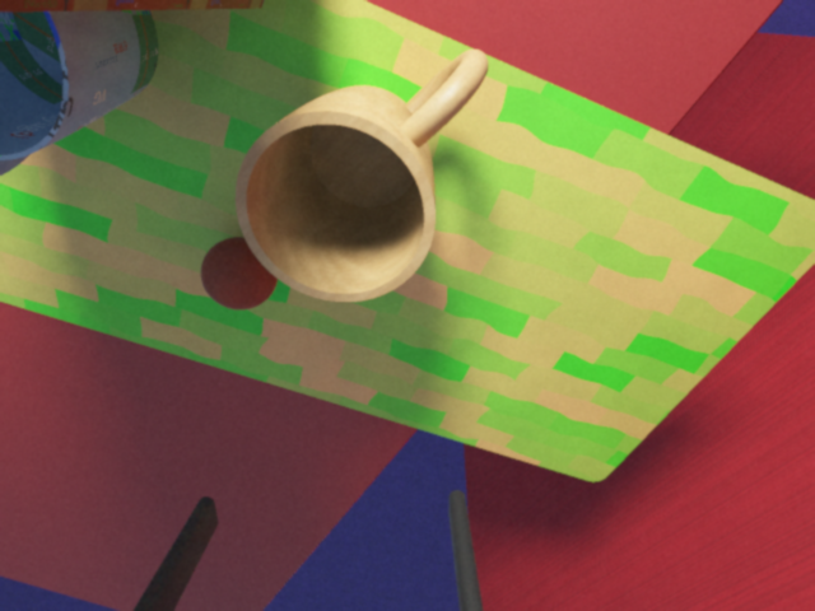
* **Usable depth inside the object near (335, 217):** 8 cm
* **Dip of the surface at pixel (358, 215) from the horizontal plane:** 85 deg
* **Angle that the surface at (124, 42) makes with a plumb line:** 6 deg
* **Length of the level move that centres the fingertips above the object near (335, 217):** 8 cm
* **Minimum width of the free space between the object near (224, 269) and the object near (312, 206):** 4 cm
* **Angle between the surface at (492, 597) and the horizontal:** 90 deg
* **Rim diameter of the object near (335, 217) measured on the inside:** 6 cm
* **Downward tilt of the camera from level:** 57 deg
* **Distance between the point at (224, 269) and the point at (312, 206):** 6 cm
